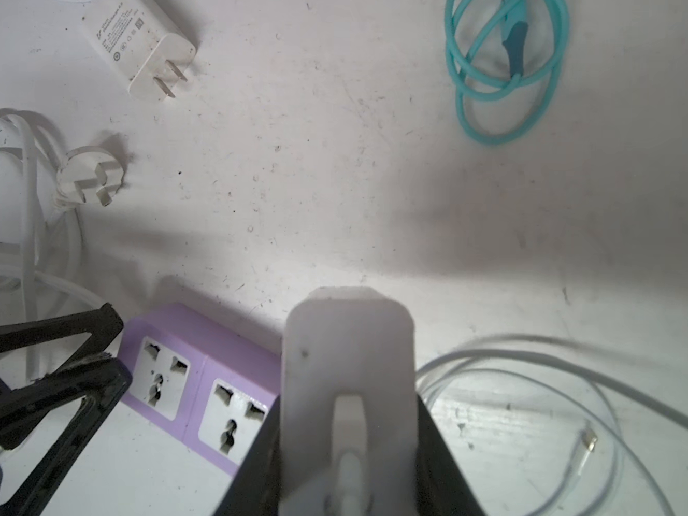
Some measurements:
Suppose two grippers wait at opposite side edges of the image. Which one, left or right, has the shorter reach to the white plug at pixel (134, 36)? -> Left
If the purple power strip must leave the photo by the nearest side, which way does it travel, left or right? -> Left
